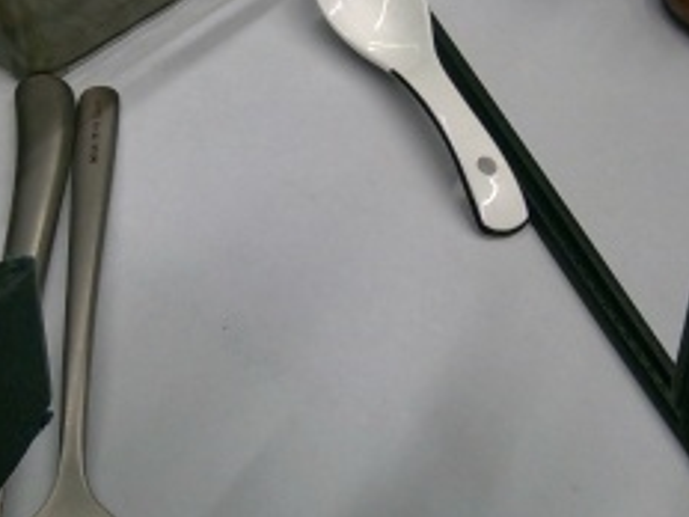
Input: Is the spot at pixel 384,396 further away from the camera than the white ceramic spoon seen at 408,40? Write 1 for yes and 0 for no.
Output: 0
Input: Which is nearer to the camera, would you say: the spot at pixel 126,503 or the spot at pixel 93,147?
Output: the spot at pixel 126,503
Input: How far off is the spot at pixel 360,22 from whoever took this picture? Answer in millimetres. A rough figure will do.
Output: 232 millimetres
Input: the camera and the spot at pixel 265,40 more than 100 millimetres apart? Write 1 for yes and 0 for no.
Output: 1
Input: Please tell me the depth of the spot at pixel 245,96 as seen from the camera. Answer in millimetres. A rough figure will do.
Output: 217 millimetres
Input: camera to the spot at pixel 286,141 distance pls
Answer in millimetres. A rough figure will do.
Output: 206 millimetres
